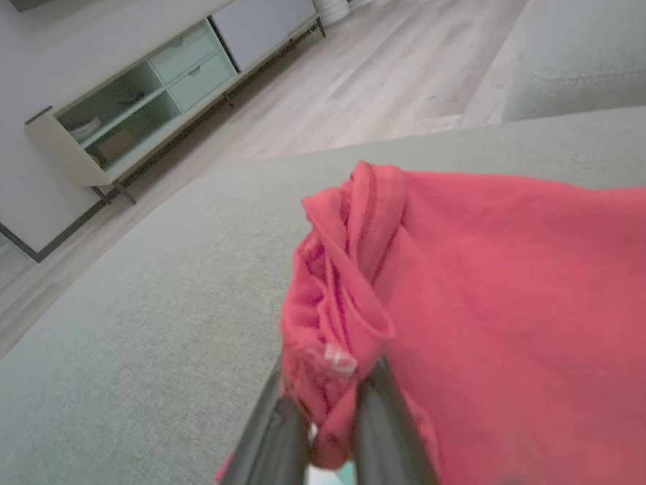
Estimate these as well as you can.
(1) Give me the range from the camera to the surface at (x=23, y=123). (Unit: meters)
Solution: about 1.786 meters
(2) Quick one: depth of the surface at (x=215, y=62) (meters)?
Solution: about 2.111 meters
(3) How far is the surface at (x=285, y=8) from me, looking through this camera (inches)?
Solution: about 97.6 inches
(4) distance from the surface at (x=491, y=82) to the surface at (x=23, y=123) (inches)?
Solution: about 81.9 inches
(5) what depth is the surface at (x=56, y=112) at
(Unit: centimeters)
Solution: about 170.1 centimeters
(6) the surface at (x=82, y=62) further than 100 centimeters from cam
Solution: yes
